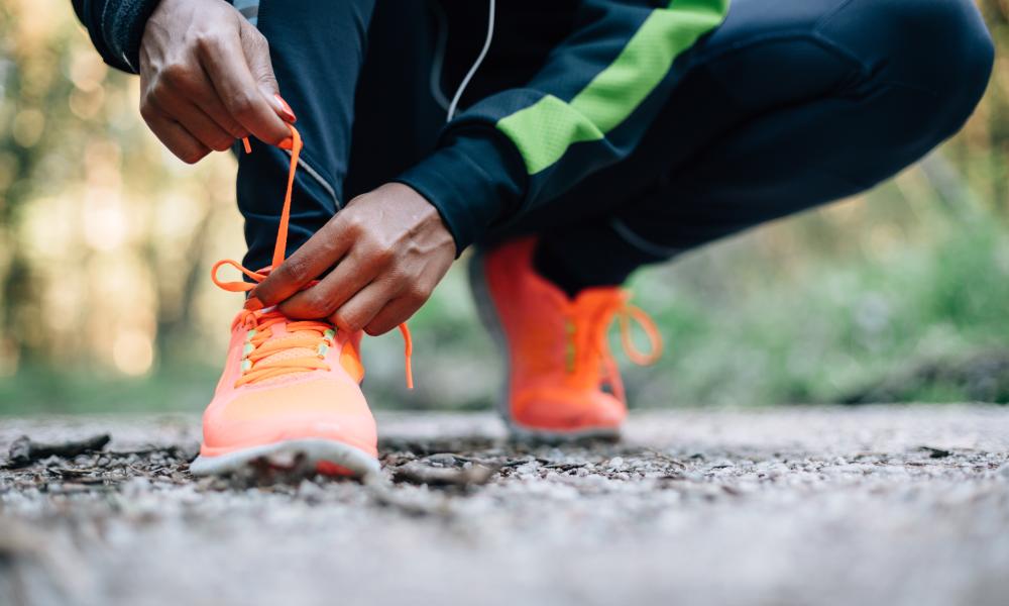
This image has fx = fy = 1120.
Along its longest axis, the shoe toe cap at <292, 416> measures 93 mm.
